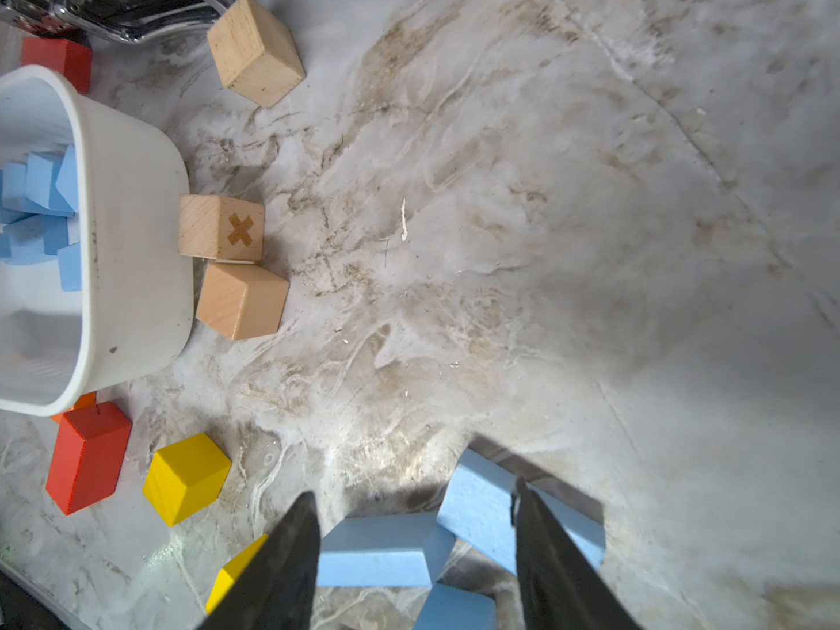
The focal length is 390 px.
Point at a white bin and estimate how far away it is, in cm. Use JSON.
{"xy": [6, 343], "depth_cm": 31.0}
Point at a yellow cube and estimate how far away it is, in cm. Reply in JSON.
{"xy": [190, 468], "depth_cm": 21.8}
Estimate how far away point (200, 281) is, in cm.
24.0
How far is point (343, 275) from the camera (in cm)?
19.9
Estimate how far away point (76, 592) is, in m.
0.311
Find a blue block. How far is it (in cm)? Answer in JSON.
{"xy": [378, 551], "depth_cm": 16.3}
